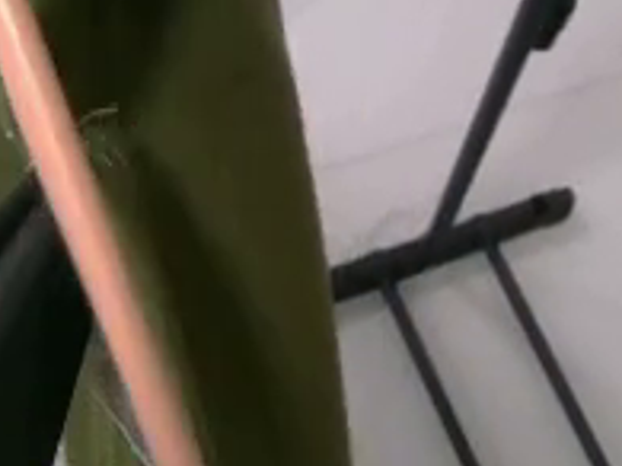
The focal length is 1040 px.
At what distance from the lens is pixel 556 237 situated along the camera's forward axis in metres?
1.315

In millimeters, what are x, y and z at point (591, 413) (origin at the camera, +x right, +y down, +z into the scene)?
(344, 218, 1226)

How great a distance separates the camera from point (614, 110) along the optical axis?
140.3 centimetres

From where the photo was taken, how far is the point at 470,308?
1.270m

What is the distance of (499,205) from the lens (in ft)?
4.362

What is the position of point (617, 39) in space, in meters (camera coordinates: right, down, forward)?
(0.452, -0.284, 1.454)

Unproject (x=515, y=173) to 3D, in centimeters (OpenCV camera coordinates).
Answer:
(27.7, -8.0, 135.1)

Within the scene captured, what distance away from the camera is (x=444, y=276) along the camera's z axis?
128.5 cm

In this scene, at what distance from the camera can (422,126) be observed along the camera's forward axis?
1365 mm

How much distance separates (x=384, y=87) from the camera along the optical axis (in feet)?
4.546

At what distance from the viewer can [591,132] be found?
1385mm

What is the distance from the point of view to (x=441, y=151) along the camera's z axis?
135.4 cm
